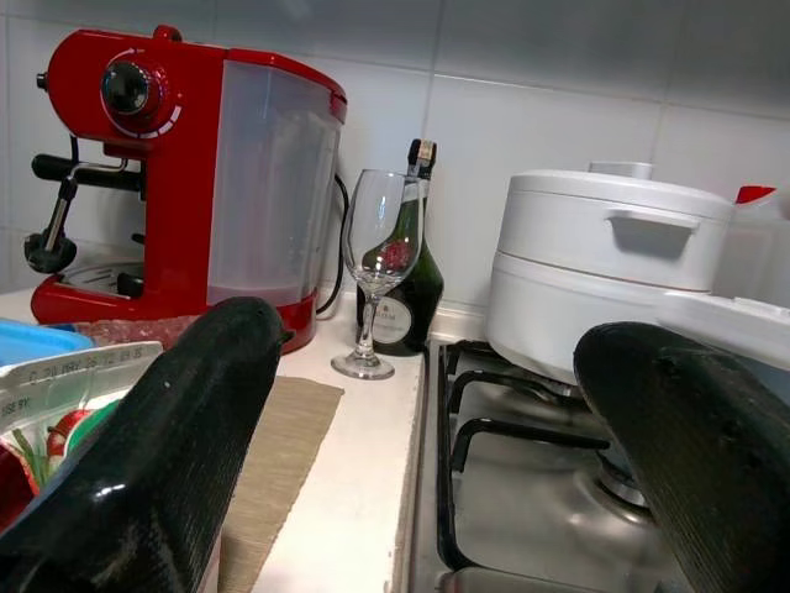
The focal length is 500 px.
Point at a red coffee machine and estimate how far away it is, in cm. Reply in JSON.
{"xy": [185, 185], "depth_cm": 43.8}
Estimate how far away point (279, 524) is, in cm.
25.5
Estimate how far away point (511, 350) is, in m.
0.438
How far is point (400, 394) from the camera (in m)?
0.452
